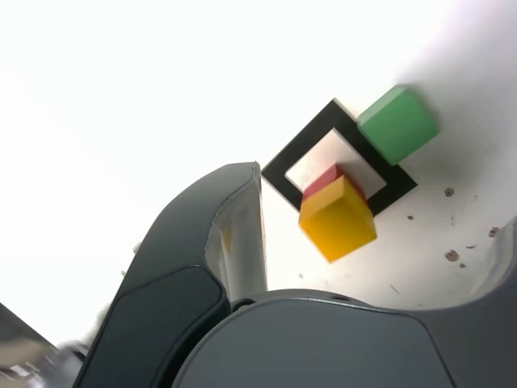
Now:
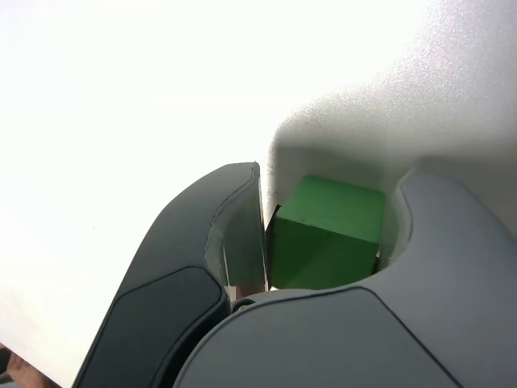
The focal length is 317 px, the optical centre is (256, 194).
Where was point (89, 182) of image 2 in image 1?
[174, 43]
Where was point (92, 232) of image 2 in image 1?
[145, 91]
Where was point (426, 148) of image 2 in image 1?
[434, 81]
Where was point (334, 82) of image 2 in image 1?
[404, 28]
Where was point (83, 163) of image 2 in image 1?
[178, 26]
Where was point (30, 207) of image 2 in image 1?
[79, 51]
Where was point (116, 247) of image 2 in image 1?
[166, 109]
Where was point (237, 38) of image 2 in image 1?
out of view
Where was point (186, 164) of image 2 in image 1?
[279, 52]
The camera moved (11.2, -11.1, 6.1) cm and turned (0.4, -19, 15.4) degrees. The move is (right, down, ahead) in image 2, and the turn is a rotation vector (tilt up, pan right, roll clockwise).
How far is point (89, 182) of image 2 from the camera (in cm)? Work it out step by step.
Match in image 1: (174, 43)
Lens distortion: small
Corrected for the turn = (174, 43) rotated by (-0.4, 19, -15.4) degrees = (245, 65)
Parallax in x = 245 - 89 = 156 px
Pixels from centre = 245 - 256 = -11 px
Depth = (focal length * move right - pixels from centre * move ahead) / parallax = (317 * 11.2 - (-11) * 6.1) / 156 = (3550.4 - (-67.1)) / 156 = 3617.5 / 156 = 23.2 cm
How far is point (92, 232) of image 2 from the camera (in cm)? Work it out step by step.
Match in image 1: (145, 91)
Lens distortion: small
Corrected for the turn = (145, 91) rotated by (-0.4, 19, -15.4) degrees = (232, 118)
Parallax in x = 232 - 92 = 140 px
Pixels from centre = 232 - 256 = -24 px
Depth = (focal length * move right - pixels from centre * move ahead) / parallax = (317 * 11.2 - (-24) * 6.1) / 140 = (3550.4 - (-146.4)) / 140 = 3696.8 / 140 = 26.4 cm
